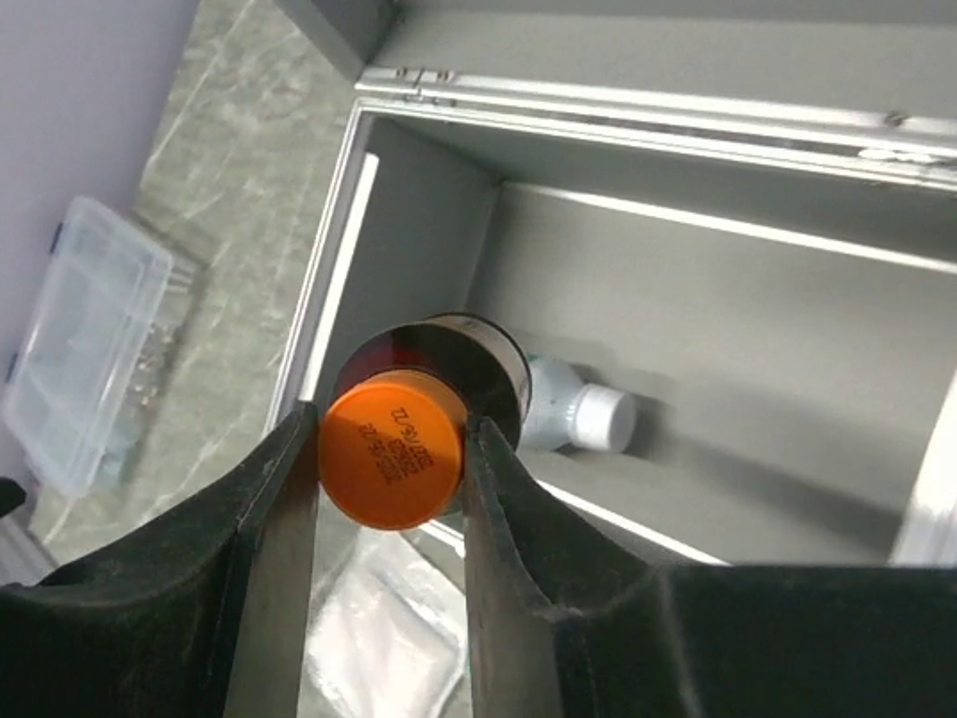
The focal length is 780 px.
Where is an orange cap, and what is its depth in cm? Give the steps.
Location: (395, 422)
Opposite edges: (385, 529), (398, 371)
Apparent span = √((398 - 385)² + (529 - 371)²) = 159 px
Real span ≈ 3.0 cm
Distance from the camera = focal length × real span / apparent span = 780 × 3.0 / 159 = 14.7 cm
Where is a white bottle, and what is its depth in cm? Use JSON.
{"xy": [579, 413], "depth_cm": 34.2}
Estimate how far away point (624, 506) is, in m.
0.368
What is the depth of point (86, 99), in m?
0.611
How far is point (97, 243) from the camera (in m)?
0.586
